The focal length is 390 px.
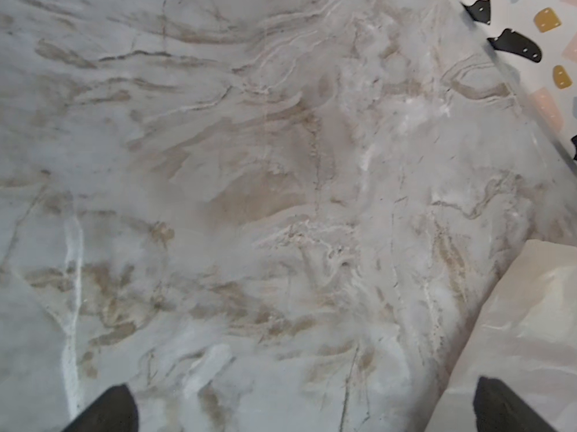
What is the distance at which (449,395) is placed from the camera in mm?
272

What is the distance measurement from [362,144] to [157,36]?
15.0 cm

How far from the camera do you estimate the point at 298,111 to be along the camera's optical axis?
0.26m

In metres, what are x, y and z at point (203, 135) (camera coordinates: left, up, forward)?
(0.050, 0.045, 0.230)

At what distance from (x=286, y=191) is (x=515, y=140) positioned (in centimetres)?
25.4

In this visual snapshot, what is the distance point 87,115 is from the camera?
0.673ft

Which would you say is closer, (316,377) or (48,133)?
(48,133)

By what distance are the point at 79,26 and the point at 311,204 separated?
0.16m

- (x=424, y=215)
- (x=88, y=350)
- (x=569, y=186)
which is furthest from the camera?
(x=569, y=186)

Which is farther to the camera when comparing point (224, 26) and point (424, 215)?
point (424, 215)

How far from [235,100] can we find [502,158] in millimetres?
257

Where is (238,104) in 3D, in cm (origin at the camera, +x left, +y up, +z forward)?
(3.0, 6.6, 24.2)

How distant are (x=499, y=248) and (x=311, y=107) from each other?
20.4cm

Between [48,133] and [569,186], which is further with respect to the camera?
[569,186]

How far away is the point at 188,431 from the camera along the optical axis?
0.21 meters

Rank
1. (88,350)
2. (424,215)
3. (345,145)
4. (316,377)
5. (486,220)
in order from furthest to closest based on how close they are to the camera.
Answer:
1. (486,220)
2. (424,215)
3. (345,145)
4. (316,377)
5. (88,350)

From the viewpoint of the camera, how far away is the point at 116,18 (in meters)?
0.22

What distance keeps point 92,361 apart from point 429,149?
0.26 m

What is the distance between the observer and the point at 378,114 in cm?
29.0

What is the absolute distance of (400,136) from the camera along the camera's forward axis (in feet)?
0.97

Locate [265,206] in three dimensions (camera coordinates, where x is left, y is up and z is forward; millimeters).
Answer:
(13, 6, 242)

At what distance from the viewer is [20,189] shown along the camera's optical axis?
0.19 m

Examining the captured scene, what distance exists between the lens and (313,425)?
0.24 metres
